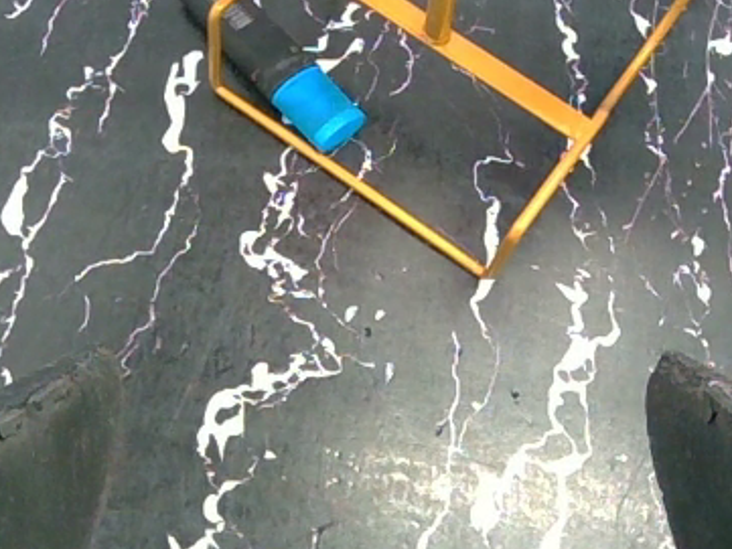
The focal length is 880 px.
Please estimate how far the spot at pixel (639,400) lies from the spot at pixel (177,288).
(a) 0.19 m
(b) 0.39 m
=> (a)
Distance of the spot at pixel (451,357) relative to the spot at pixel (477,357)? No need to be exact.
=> 0.01 m.
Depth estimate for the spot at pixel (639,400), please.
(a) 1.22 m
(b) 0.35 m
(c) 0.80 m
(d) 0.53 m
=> (b)
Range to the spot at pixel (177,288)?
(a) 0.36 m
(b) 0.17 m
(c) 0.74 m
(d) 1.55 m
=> (a)
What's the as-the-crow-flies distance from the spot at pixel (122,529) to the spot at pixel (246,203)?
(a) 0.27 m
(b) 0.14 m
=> (b)
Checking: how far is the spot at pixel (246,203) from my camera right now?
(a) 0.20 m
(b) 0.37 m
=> (b)
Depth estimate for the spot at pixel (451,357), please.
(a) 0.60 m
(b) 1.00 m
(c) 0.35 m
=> (c)
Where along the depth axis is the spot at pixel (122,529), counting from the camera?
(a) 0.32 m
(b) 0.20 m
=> (a)
